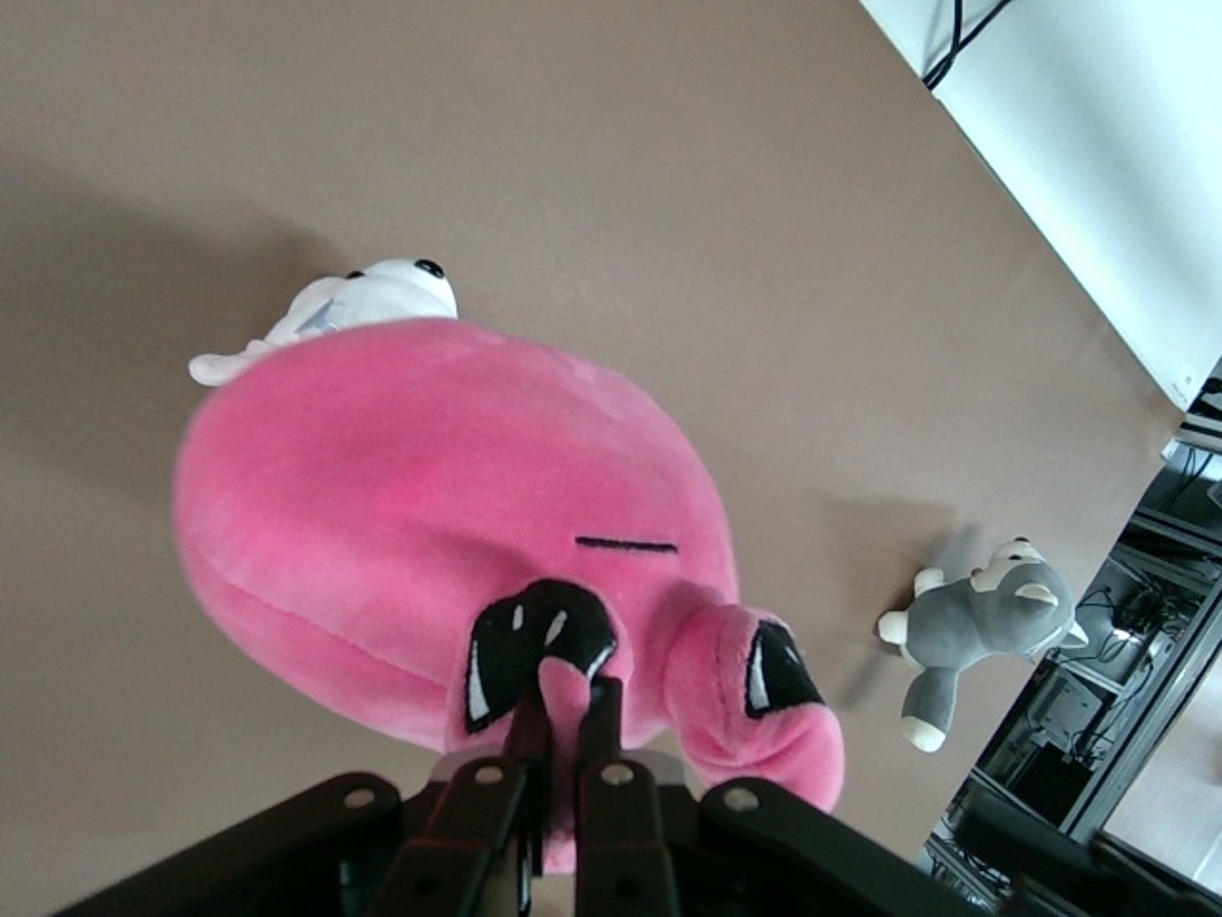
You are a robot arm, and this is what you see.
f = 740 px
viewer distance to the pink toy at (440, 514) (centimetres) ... 19.5
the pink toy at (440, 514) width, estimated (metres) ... 0.153
